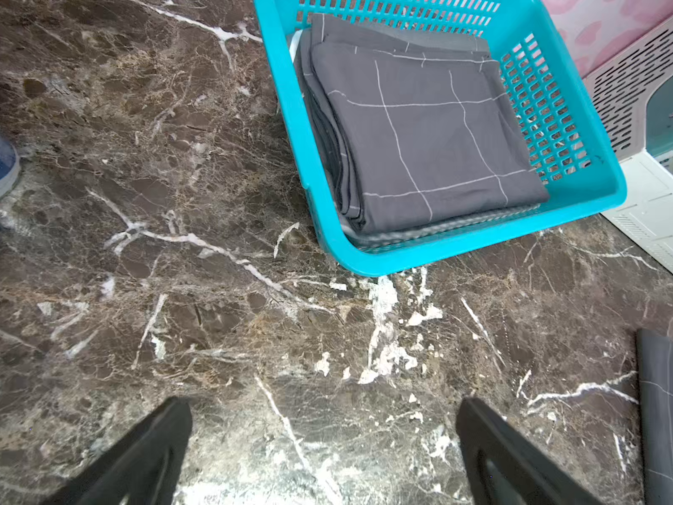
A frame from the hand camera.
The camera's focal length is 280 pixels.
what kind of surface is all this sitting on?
A glossy brown marble-look surface with white veins.
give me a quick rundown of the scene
A plastic container with folded dark grey cloth in it sits near the top of a shiny, veined surface. There's a white slotted plastic item at the right, more dark lined cloth at the right edge, and part of a rounded blue and white object at the left edge. Two dark gripper fingers poke in at the bottom.
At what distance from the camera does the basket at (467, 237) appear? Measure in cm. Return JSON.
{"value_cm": 21.1}
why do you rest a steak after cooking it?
Resting lets the juices settle so less runs out when you cut it.
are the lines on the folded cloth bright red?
No, the lines on the cloth are white.
